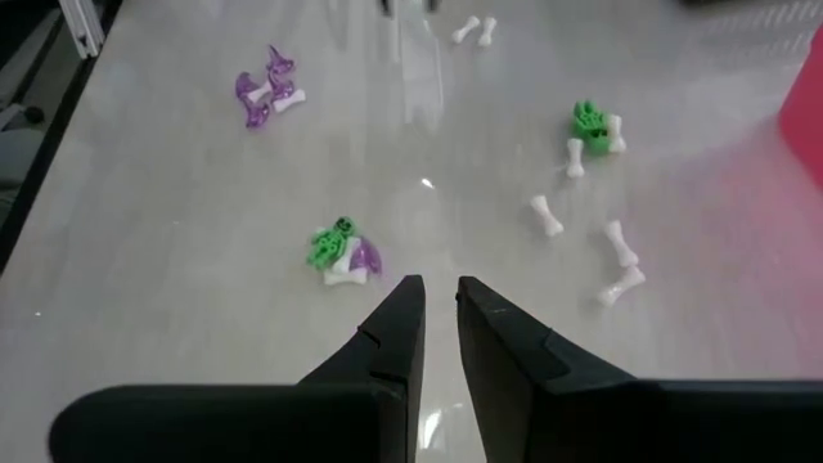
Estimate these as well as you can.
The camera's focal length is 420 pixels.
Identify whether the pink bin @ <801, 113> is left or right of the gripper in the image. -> The pink bin @ <801, 113>? right.
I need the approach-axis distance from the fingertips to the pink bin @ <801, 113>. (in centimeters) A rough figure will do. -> About 12 cm, forward only.
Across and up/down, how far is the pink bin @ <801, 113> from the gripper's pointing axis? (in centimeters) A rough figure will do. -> The gripper should go 18 cm to the right and 4 cm up.
